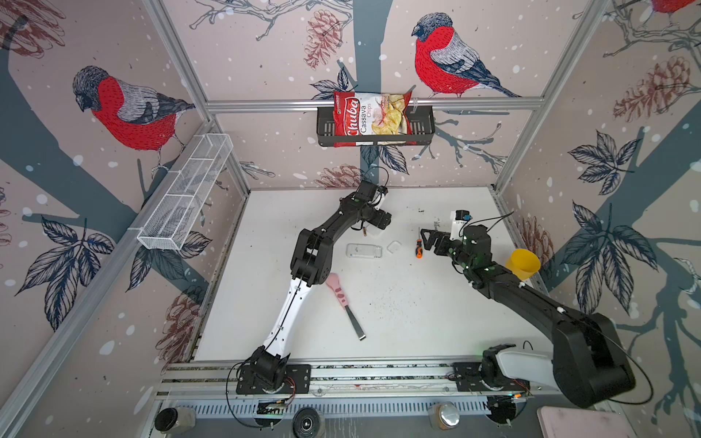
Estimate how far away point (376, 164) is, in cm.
119.7
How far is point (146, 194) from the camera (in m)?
0.71
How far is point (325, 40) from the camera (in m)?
0.83
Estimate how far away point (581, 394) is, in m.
0.41
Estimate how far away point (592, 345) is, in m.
0.47
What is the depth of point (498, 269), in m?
0.65
